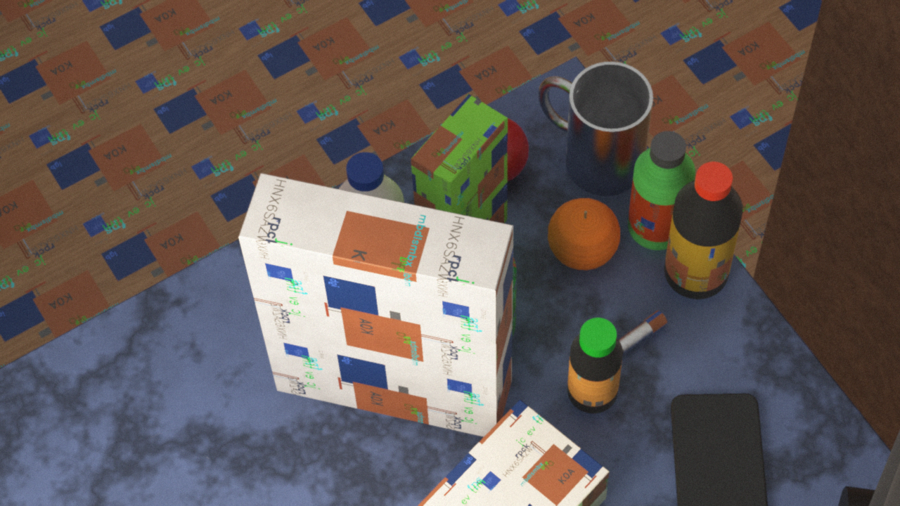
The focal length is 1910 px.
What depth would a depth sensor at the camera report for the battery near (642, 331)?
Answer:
~5.5ft
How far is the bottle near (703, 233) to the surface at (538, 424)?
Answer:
~0.7ft
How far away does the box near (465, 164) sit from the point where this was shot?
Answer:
~5.2ft
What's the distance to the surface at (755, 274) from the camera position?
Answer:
~8.6ft
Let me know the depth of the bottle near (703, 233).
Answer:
~5.3ft
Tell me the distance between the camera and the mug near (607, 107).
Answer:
~5.8ft
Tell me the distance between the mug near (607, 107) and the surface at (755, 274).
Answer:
~3.0ft
